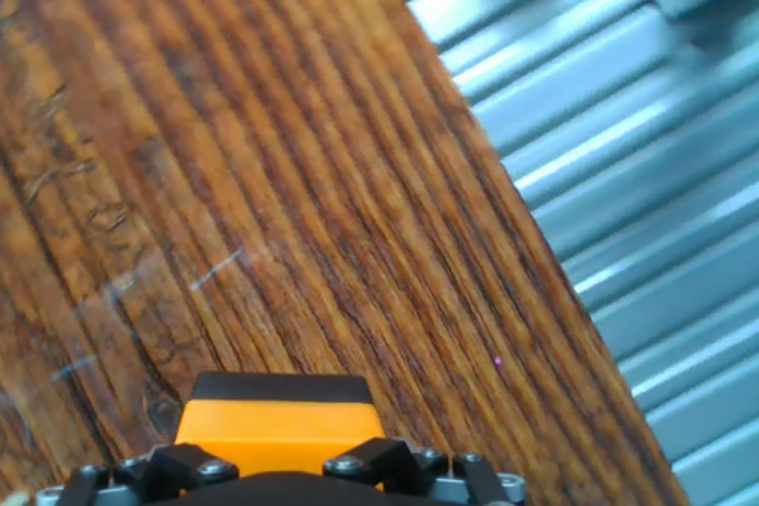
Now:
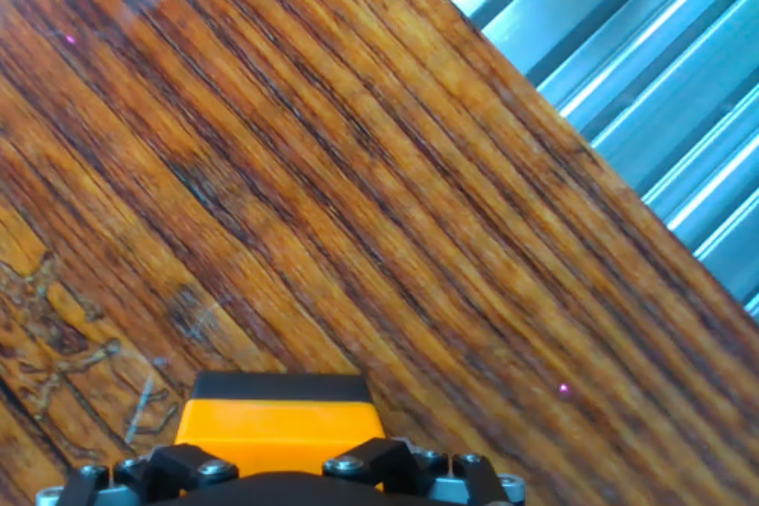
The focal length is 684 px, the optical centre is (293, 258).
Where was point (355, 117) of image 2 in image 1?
[304, 45]
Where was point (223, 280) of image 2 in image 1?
[180, 138]
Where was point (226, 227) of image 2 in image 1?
[192, 101]
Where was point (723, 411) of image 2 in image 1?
[518, 330]
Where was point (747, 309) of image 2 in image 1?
[559, 261]
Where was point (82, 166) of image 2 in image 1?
[102, 31]
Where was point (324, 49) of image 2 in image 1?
out of view
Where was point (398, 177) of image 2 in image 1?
[324, 96]
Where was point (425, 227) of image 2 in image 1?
[334, 138]
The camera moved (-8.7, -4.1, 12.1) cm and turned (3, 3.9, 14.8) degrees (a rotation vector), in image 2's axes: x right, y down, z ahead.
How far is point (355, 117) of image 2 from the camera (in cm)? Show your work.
Match in image 1: (304, 45)
Lens distortion: small
With the camera's turn undone = (304, 45) rotated by (-3, -3.9, -14.8) degrees = (208, 93)
Shift in x = 208 − 355 = -147 px
Pixels from centre = 208 − 293 = -85 px
Depth = (focal length × move right − pixels from centre × move ahead) ÷ shift = (684 × (-8.7) − (-85) × 12.1) ÷ (-147) = (-5950.8 − (-1028.5)) ÷ (-147) = -4922.3 ÷ (-147) = 33.5 cm
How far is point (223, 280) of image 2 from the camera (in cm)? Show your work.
Match in image 1: (180, 138)
Lens distortion: small
With the camera's turn undone = (180, 138) rotated by (-3, -3.9, -14.8) degrees = (110, 212)
Shift in x = 110 − 223 = -113 px
Pixels from centre = 110 − 293 = -183 px
Depth = (focal length × move right − pixels from centre × move ahead) ÷ shift = (684 × (-8.7) − (-183) × 12.1) ÷ (-113) = (-5950.8 − (-2214.3)) ÷ (-113) = -3736.5 ÷ (-113) = 33.1 cm
